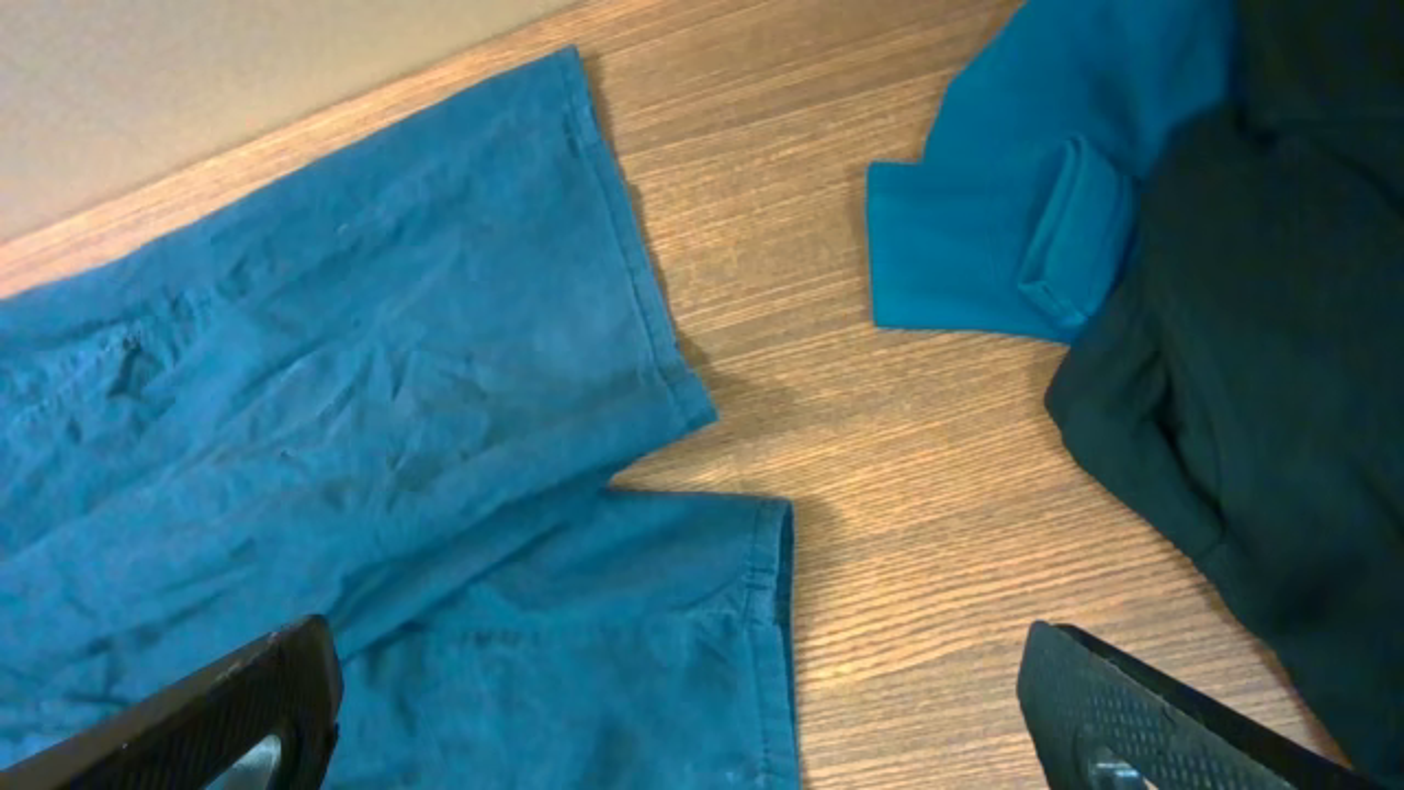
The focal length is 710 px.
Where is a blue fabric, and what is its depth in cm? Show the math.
Location: (1001, 220)
Edge pixels: (945, 98), (1133, 210)
Apparent size = √((1133 − 945)² + (210 − 98)²) = 219 px
True size ≈ 9.7 cm
Depth = focal length × true size / apparent size = 710 × 9.7 / 219 = 31.4 cm
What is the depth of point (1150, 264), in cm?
26.7
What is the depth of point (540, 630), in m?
0.293
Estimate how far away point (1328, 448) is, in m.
0.234
